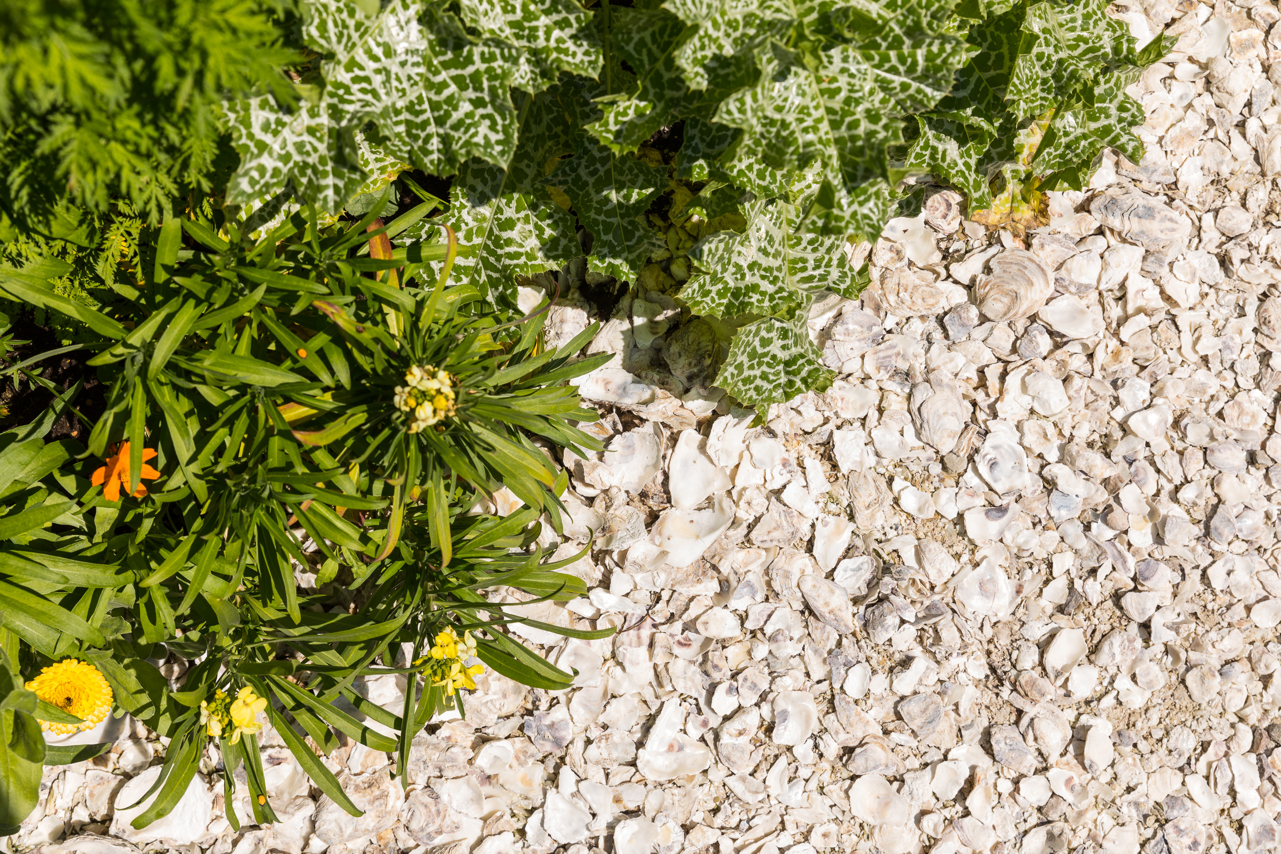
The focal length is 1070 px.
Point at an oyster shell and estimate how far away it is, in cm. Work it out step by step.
Position in the image: (1140, 219)
Opposite edges: (1090, 203), (1186, 234)
Apparent size = √((1186 − 1090)² + (234 − 203)²) = 101 px
Real size ≈ 7.9 cm
Distance from the camera = focal length × real size / apparent size = 1070 × 7.9 / 101 = 83.7 cm
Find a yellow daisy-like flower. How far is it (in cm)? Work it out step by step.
Position in the image: (73, 694)
Opposite edges: (37, 676), (106, 712)
Apparent size = √((106 − 37)² + (712 − 676)²) = 78 px
Real size ≈ 4.7 cm
Distance from the camera = focal length × real size / apparent size = 1070 × 4.7 / 78 = 64.5 cm
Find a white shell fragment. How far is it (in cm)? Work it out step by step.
Position in the image: (1013, 286)
Opposite edges: (979, 310), (1044, 264)
Apparent size = √((1044 − 979)² + (310 − 264)²) = 80 px
Real size ≈ 6.1 cm
Distance from the camera = focal length × real size / apparent size = 1070 × 6.1 / 80 = 81.6 cm
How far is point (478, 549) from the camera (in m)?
0.736
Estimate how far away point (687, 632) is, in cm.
80.5
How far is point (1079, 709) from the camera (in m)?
0.810
